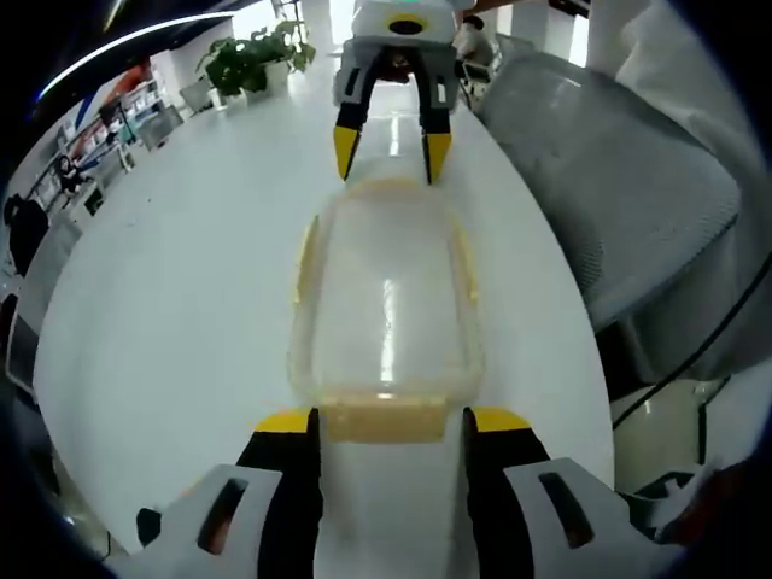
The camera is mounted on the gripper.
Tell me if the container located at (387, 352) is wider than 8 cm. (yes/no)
yes

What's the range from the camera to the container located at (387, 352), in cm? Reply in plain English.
The range from the camera to the container located at (387, 352) is 14.4 cm.

